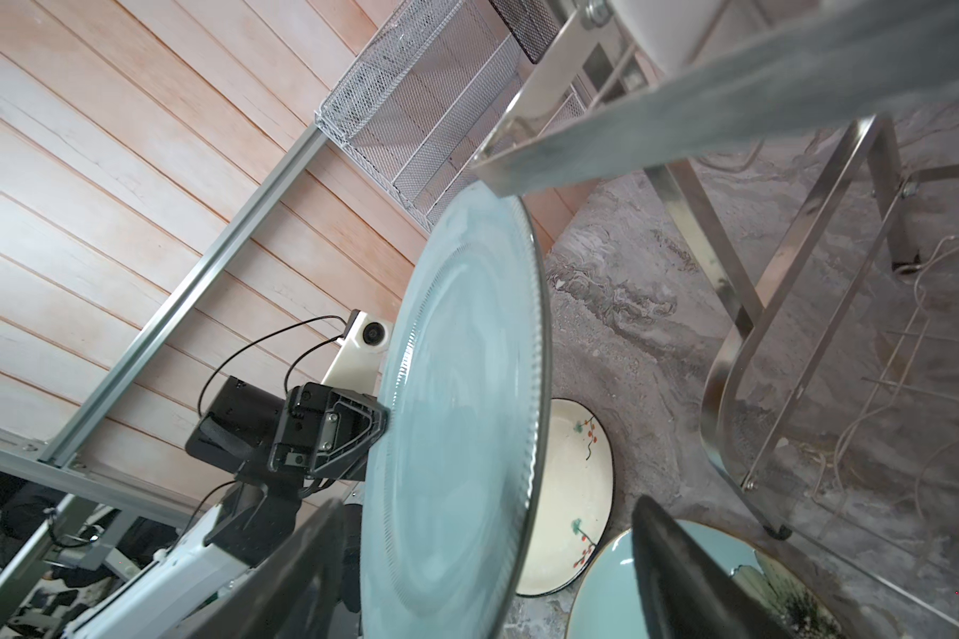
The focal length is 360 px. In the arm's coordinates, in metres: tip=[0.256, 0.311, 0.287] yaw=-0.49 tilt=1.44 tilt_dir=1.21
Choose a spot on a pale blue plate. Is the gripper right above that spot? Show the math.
Pale blue plate: at (495, 382)
Going straight down, the gripper lands at: (522, 535)
Error right in the image ≈ -0.006 m
Error up in the image ≈ 0.054 m
Image right, in the arm's axes = (cos(yaw), sin(yaw)) = (cos(-0.49), sin(-0.49)) = (0.882, -0.471)
Image up, in the arm's axes = (-sin(yaw), cos(yaw)) = (0.471, 0.882)
Move = error right × image right + error up × image up = -0.006 × (0.882, -0.471) + 0.054 × (0.471, 0.882) = (0.020, 0.050) m
Goal = tip + move = (0.256, 0.311) + (0.020, 0.050) = (0.276, 0.361) m
Distance to move = √(0.020² + 0.050²) = 0.054 m
Lined up (within 0.02 m)? 0.054 ≥ 0.02, so no
